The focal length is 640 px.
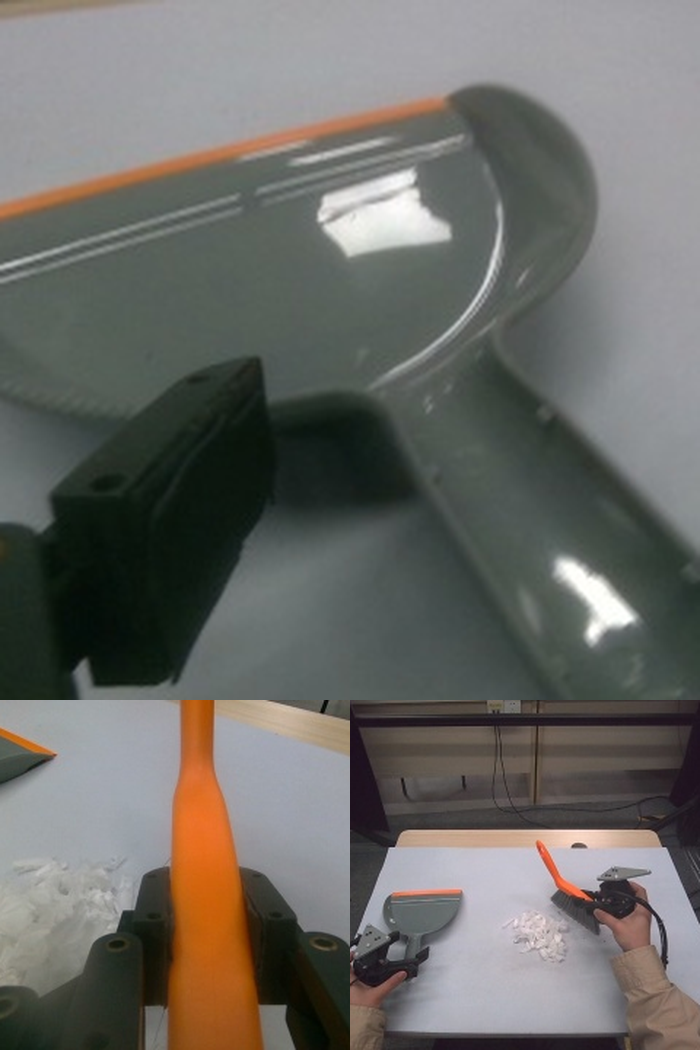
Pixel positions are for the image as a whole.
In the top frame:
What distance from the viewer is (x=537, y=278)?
0.175 m

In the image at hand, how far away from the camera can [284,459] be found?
14.4 cm

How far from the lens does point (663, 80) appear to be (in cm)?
26.1

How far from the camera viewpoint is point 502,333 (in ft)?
0.534

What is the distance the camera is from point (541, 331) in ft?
0.550

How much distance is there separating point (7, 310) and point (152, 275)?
38mm

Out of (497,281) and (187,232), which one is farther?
(187,232)

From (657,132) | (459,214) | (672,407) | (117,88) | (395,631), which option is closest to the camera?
(395,631)

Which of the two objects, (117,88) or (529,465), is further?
(117,88)

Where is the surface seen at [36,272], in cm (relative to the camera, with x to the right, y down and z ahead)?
(-8.8, -2.2, 19.8)

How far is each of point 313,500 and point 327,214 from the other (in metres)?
0.103

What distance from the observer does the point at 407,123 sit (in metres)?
0.237

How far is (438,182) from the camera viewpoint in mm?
217

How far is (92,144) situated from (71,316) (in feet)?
0.319

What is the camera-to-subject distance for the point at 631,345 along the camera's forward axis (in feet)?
0.528

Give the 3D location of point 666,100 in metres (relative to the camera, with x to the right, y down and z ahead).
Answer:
(0.134, -0.106, 0.249)

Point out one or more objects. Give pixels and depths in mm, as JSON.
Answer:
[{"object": "dustpan", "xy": [275, 275], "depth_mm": 191}]
